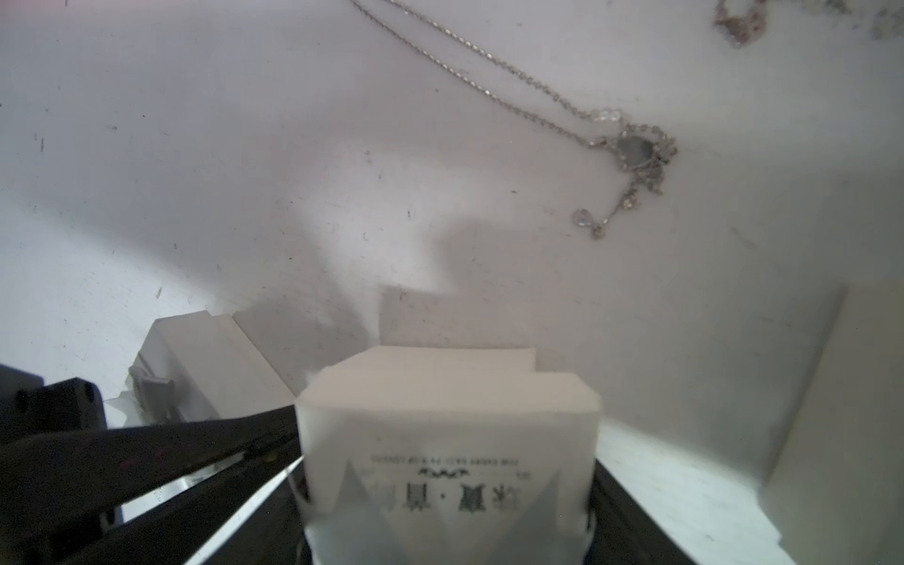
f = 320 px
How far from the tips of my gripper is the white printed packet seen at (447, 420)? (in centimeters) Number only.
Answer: 3.1
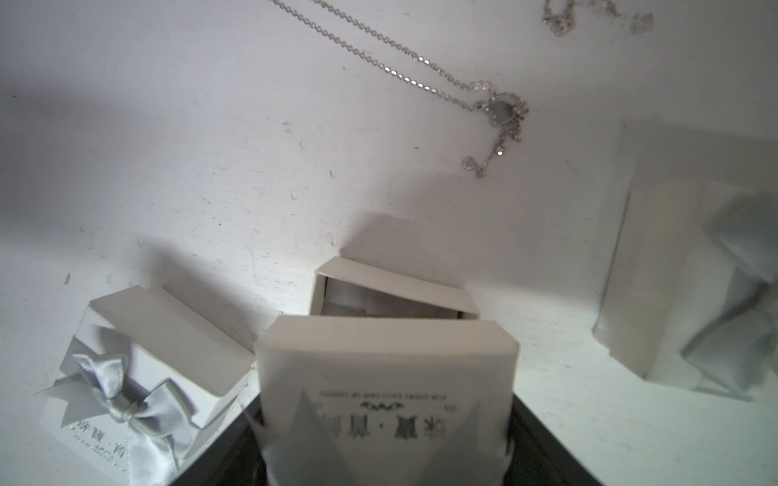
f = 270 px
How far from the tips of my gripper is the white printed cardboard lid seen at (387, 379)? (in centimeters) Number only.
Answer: 2.9
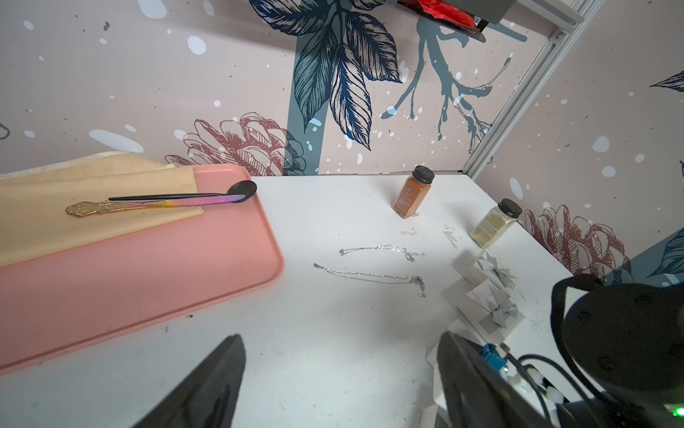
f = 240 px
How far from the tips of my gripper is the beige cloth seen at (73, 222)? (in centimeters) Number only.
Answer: 41.6
